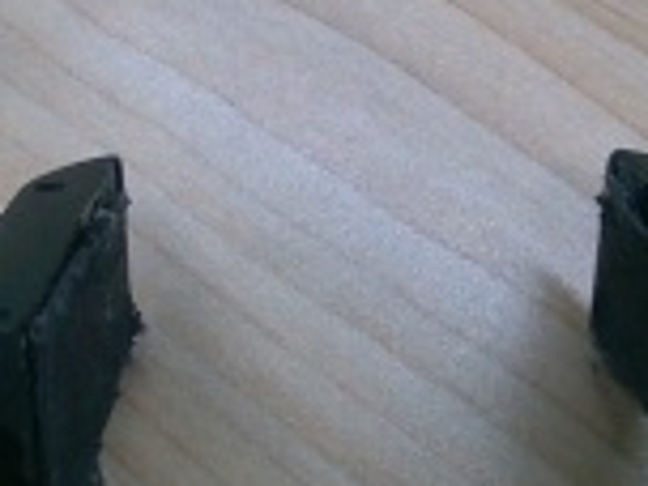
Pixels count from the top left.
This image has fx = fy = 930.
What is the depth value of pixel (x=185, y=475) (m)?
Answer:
roughly 0.102 metres
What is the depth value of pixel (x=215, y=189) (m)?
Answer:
roughly 0.118 metres
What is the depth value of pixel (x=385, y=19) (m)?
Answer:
roughly 0.130 metres
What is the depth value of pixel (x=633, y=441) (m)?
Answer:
roughly 0.105 metres
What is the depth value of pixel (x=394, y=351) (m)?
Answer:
roughly 0.109 metres
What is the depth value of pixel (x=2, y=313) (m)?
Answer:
roughly 0.066 metres
